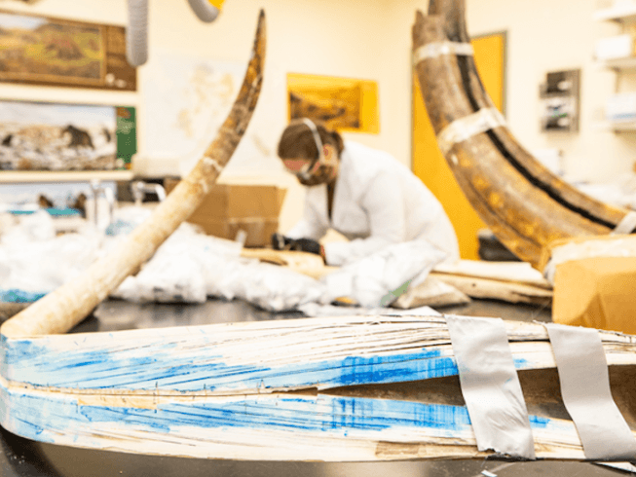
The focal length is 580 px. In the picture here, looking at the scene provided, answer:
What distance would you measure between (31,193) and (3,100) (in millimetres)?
720

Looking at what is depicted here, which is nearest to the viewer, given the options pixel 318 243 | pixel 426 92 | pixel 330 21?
pixel 426 92

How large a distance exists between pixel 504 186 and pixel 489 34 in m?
5.08

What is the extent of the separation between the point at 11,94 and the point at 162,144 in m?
1.21

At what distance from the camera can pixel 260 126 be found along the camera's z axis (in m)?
5.59

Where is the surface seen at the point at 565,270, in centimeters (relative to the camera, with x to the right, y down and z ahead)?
(35, 5, 83)

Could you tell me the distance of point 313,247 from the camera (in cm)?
209

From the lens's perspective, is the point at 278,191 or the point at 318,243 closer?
the point at 318,243

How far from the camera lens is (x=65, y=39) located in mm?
4580

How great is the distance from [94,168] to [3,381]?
4467mm

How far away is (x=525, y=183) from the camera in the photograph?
3.34ft

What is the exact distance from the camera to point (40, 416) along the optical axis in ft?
1.89

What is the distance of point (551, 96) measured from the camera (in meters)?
5.03

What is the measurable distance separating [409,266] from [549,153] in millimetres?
4076

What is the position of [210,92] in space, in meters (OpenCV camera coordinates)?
(-0.98, -1.34, 5.31)

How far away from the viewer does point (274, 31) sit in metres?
5.64

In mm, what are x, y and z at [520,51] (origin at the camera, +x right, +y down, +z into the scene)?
(1862, -1723, 5327)

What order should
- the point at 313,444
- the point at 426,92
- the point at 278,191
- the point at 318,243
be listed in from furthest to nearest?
the point at 278,191 > the point at 318,243 > the point at 426,92 > the point at 313,444

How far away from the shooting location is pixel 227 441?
0.51 meters

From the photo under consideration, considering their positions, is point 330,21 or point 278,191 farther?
point 330,21

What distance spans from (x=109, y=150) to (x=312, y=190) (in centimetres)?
293

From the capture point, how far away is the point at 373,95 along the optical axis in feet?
21.1

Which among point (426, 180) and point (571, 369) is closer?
point (571, 369)
